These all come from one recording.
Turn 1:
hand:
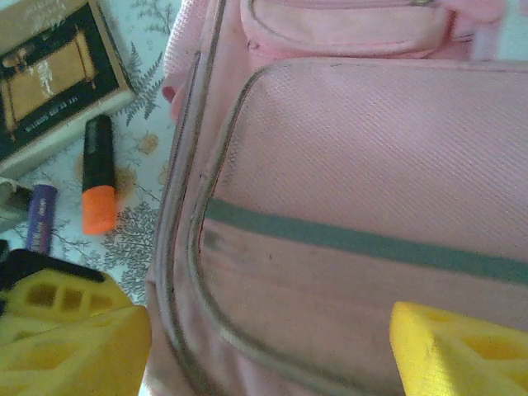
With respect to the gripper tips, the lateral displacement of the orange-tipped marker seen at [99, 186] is 5.1 inches left.
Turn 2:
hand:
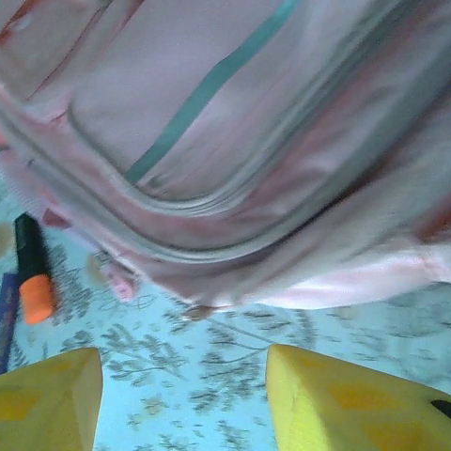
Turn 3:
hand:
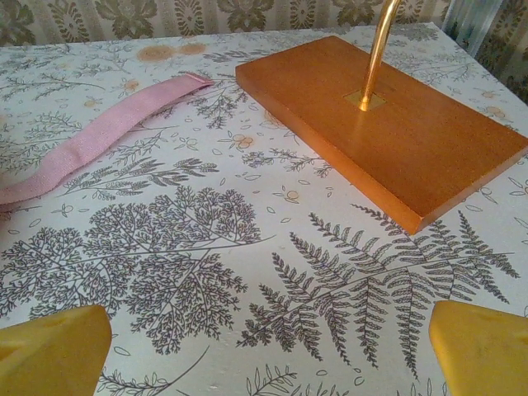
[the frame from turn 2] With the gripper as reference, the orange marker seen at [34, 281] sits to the left.
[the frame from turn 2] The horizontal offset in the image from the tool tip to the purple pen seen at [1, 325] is 6.0 inches left.
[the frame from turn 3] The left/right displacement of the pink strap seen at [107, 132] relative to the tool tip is 4.9 inches left.
